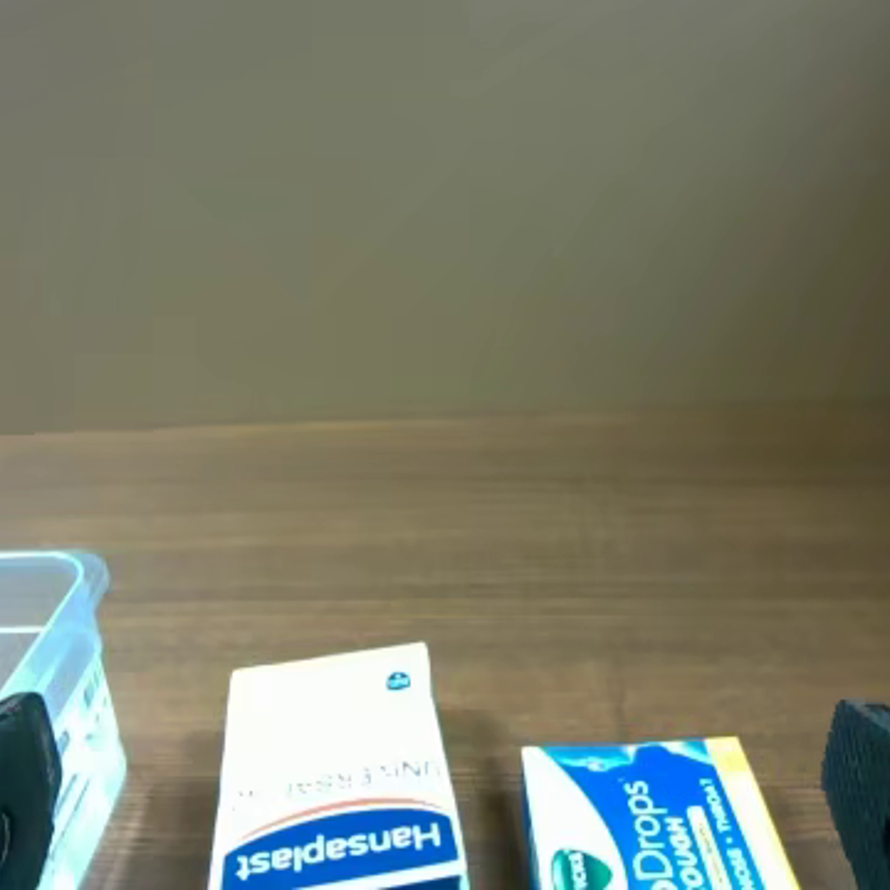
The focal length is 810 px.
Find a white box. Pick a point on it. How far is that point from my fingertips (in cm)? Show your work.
Where the fingertips would meet: pixel (460, 736), depth ≈ 9.5 cm
White box: pixel (334, 804), depth ≈ 26.5 cm
Ahead = object depth − fingertip depth = 26.5 − 9.5 = 17.0 cm
Right of the fingertips ≈ -4.2 cm
Down from the fingertips ≈ 8.5 cm
Straight-line distance = √(ahead² + right² + down²) = √(17.0² + (-4.2)² + 8.5²) = 19.5 cm
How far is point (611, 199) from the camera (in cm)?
56.7
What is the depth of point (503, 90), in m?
0.54
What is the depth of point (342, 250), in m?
0.58
